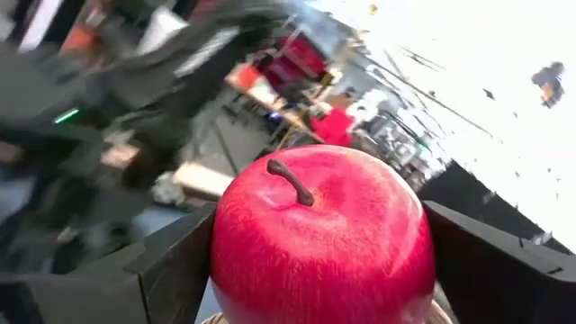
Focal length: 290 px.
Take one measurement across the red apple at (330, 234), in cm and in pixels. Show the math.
Actual size ≈ 6.6 cm
Opposite edges: (213, 234), (430, 234)
Size in the image = 430 - 213 = 217 px
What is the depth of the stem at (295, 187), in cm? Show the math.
Actual size ≈ 2.0 cm
Opposite edges: (268, 160), (312, 205)
Size in the image = sqrt((312 - 268)^2 + (205 - 160)^2) = 63 px
Depth = focal length * actual size / size in the image = 290 * 2.0 / 63 = 9.2 cm
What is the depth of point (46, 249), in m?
0.265
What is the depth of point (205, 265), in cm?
9.0
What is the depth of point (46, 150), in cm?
26.3
